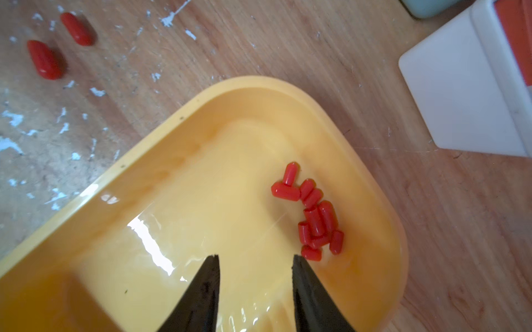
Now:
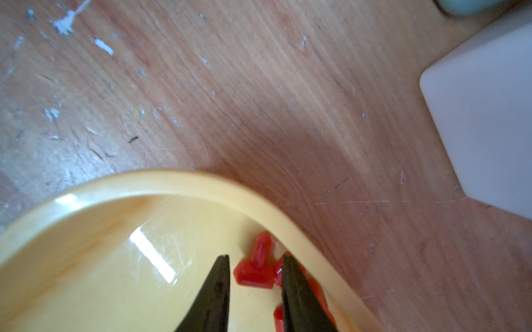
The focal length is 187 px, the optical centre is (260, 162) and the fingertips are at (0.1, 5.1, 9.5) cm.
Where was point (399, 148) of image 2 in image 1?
[386, 110]
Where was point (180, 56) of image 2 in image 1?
[237, 41]
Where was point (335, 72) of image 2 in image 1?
[340, 55]
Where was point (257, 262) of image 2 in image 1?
[289, 181]
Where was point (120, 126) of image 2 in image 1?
[197, 86]
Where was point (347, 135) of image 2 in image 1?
[349, 99]
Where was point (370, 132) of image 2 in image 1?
[364, 98]
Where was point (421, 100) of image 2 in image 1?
[400, 76]
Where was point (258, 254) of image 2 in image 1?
[289, 176]
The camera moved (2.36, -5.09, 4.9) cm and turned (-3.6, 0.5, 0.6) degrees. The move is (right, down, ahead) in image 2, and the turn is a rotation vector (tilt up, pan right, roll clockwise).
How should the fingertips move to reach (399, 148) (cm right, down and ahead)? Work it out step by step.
In image 1: (386, 110)
Lens distortion: small
Without the rotation = (386, 110) rotated by (3.6, -0.5, -0.6) degrees = (386, 96)
Shift in y = 96 - 148 = -52 px
Pixels from centre = 96 - 162 = -66 px
Depth = (focal length * move down - pixels from centre * move ahead) / shift = (187 * (-5.09) - (-66) * 4.9) / (-52) = (-951.83 - (-323.4)) / (-52) = -628.43 / (-52) = 12.1 cm
Right of the camera = (x - centre x) * depth / focal length = (399 - 260) * 12.1 / 187 = 9.0 cm
Down from the camera = (y - centre y) * depth / focal length = (148 - 162) * 12.1 / 187 = -0.9 cm
From the fingertips = (right, down, depth) - fingertips = (9.0, -0.9, 12.1) - (0.1, 5.1, 9.5) = (8.9, -6.0, 2.6) cm
Between the fingers? no
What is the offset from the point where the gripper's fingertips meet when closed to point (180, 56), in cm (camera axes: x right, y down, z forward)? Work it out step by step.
In image 1: (237, 41)
Lens distortion: small
Without the rotation = (237, 41) rotated by (3.6, -0.5, -0.6) degrees = (233, 24)
Shift in x = 233 - 180 = 53 px
Pixels from centre = 233 - 260 = -27 px
Depth = (focal length * move right - pixels from centre * move ahead) / shift = (187 * 2.36 - (-27) * 4.9) / 53 = (441.32 - (-132.3)) / 53 = 573.62 / 53 = 10.8 cm
Right of the camera ~ -4.7 cm
Down from the camera ~ -5.8 cm
From the fingertips = (right, down, depth) - fingertips = (-4.7, -5.8, 10.8) - (0.1, 5.1, 9.5) = (-4.8, -10.9, 1.3) cm
Between the fingers? no
